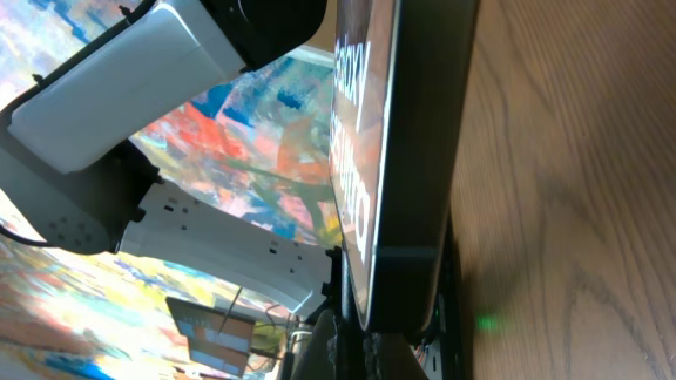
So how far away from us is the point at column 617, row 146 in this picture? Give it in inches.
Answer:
11.0 inches
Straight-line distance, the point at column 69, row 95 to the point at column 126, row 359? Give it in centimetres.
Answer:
351.8 centimetres
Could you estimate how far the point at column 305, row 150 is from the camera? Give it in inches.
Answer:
41.5 inches
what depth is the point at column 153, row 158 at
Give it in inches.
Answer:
45.2 inches
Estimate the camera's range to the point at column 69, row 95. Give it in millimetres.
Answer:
240 millimetres
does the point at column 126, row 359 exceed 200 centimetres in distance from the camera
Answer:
Yes
